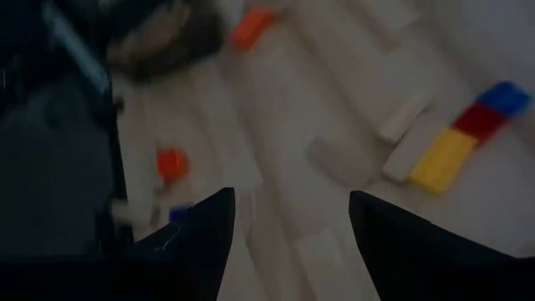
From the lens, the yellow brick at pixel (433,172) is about two hundred fifty-nine millimetres away.
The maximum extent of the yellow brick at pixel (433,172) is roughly sixty-five millimetres.
